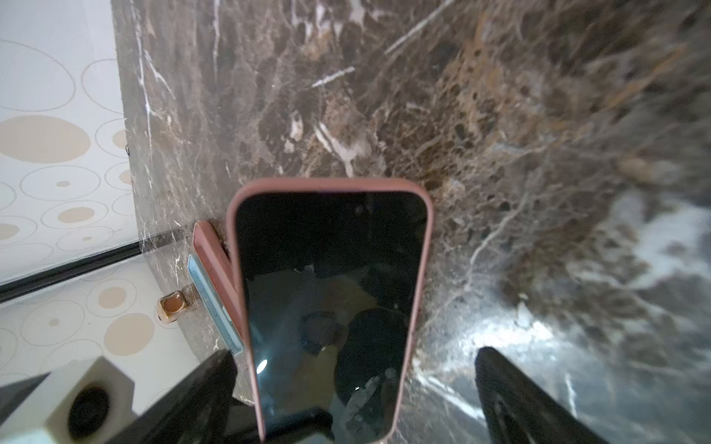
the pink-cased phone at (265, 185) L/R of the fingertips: Left.
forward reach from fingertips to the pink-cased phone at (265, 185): 0.013 metres.
